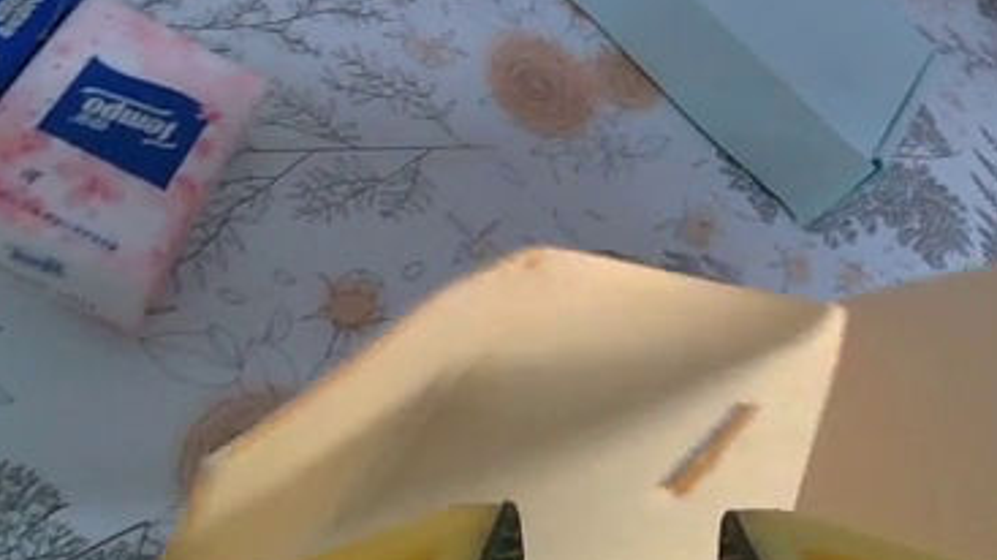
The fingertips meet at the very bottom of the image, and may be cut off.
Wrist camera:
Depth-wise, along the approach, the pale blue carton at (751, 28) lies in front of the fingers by 31 cm.
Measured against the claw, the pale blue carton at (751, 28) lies right.
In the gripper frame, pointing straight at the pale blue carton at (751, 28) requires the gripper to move down.
